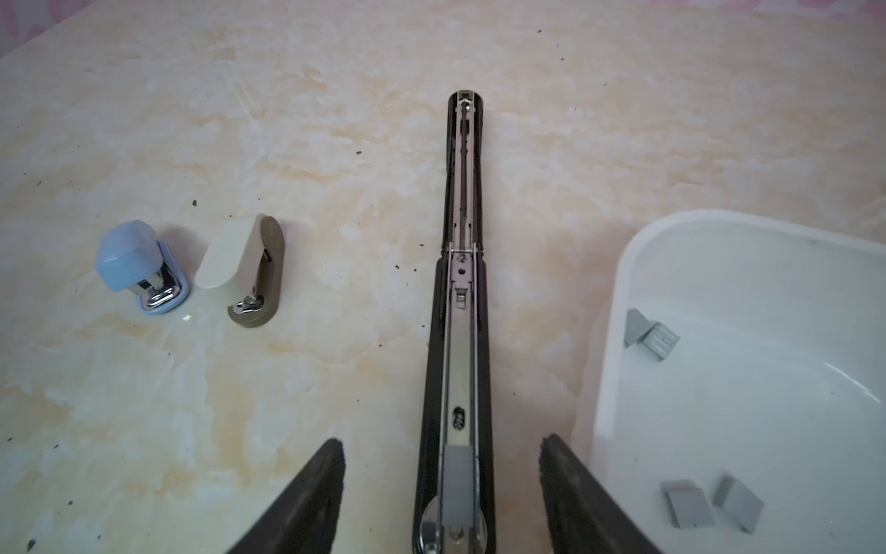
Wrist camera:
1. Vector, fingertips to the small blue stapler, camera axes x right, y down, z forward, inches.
(-6.7, -2.2, 3.1)
